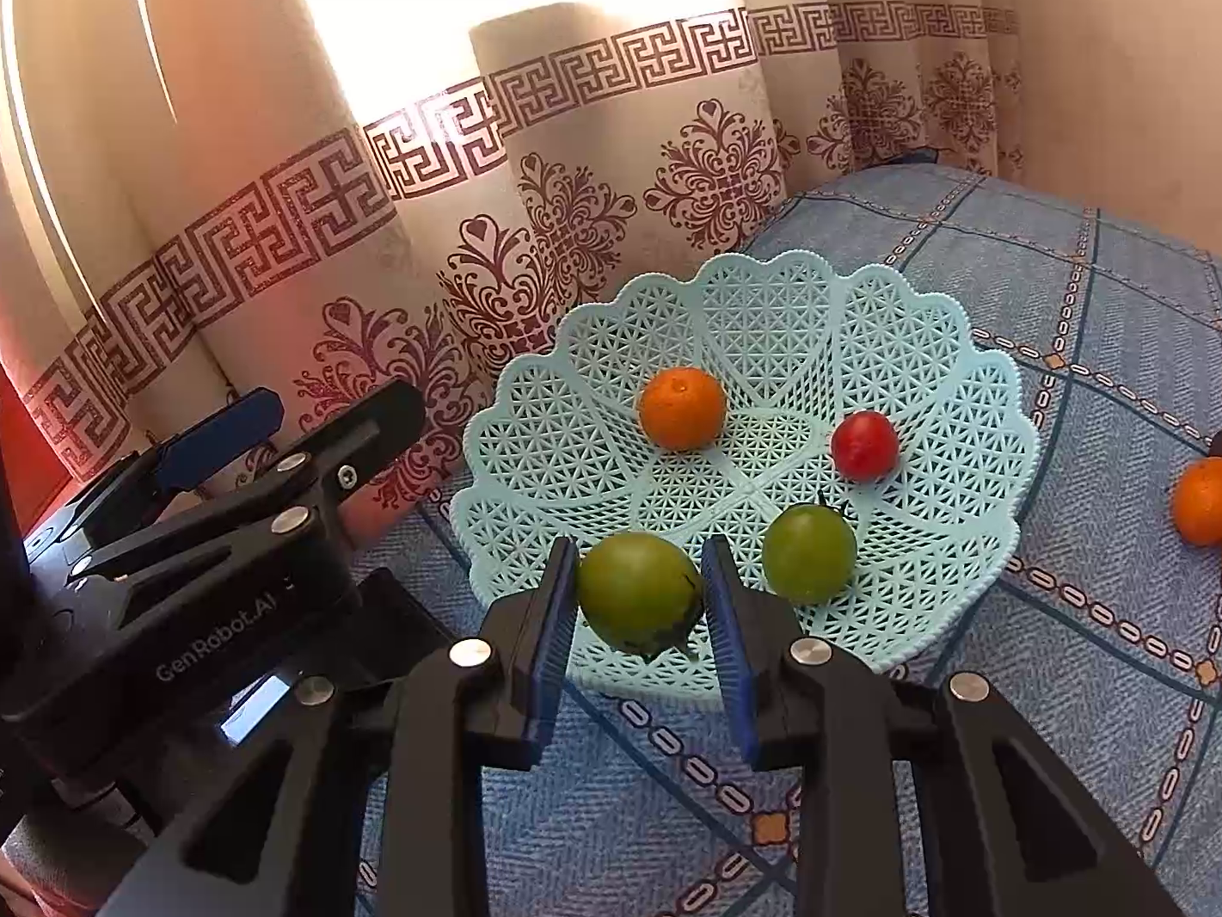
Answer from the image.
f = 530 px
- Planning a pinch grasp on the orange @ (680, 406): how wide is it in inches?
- Just about 1.5 in.
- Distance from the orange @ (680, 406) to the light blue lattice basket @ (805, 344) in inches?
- ~2.9 in
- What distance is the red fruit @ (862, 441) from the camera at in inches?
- I'd estimate 7.6 in.
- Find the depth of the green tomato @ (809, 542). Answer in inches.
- The depth is 6.3 in.
